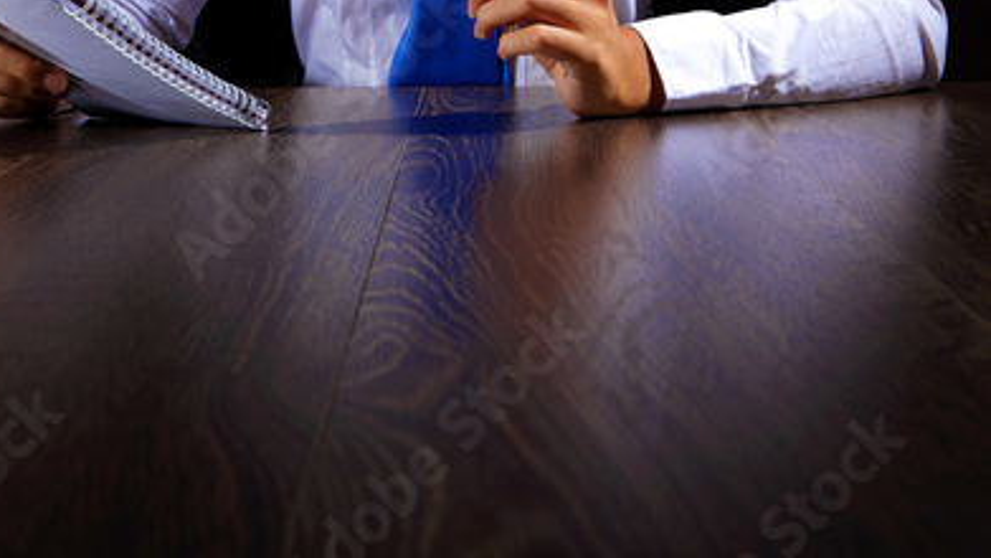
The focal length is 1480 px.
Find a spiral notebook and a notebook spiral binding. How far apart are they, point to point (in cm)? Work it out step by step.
Spiral notebook: at (82, 39), depth ≈ 79.0 cm
Notebook spiral binding: at (166, 62), depth ≈ 79.9 cm
Offset in the image plane ≈ 4.5 cm
Depth offset = 79.9 − 79.0 = 0.9 cm
Distance = √(offset in the image plane² + depth offset²) = √(4.5² + 0.9²) = 4.6 cm
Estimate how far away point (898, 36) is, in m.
0.963
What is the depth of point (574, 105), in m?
0.859
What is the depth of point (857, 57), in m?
0.944
